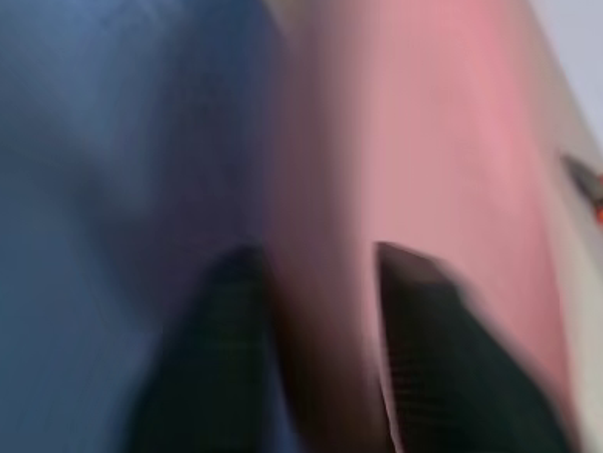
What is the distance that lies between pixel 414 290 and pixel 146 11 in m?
0.108

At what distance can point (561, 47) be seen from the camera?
0.540m

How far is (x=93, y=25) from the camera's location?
5.47 inches

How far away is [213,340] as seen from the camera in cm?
6.9

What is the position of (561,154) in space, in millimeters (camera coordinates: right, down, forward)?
(191, -53, 462)

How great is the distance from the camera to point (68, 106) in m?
0.129

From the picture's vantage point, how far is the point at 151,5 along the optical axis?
151mm

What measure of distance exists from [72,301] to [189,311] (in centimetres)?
4.7

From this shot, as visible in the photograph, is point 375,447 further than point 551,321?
No

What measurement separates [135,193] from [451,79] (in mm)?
115

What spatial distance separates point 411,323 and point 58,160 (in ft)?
0.270

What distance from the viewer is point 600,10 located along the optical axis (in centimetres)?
51.4

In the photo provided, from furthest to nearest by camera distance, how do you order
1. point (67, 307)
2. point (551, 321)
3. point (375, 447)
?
point (551, 321)
point (67, 307)
point (375, 447)

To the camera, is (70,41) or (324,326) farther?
(70,41)

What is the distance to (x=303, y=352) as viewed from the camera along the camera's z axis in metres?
0.081

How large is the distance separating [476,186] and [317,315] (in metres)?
0.146

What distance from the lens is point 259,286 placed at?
0.252 ft

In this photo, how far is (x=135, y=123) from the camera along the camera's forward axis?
0.140 meters

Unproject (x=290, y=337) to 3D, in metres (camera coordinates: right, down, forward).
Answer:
(-0.002, 0.015, 0.082)

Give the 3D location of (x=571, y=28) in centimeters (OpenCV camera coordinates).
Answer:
(22.9, -16.9, 53.0)

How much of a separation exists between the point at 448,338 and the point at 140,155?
0.287 feet

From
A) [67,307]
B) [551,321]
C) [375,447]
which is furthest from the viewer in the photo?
[551,321]

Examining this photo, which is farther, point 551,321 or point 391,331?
point 551,321
